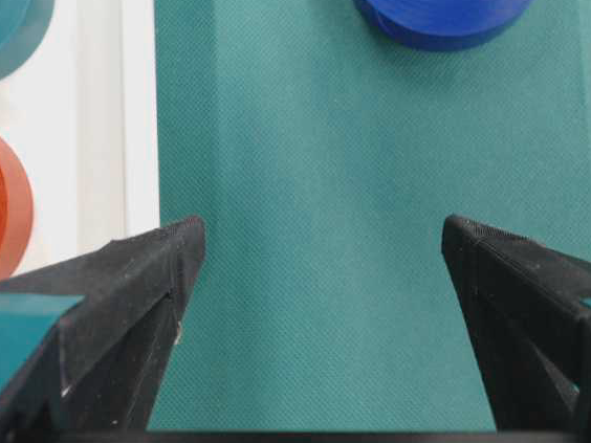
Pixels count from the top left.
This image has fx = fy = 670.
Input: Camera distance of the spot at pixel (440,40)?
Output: Somewhere near 226 mm.
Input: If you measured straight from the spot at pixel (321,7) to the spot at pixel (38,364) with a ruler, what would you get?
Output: ~185 mm
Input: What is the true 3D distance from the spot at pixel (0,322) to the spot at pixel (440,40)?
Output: Close to 176 mm.
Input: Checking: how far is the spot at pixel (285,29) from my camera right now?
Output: That's 243 mm.
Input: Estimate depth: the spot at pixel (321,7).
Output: Estimated at 243 mm.
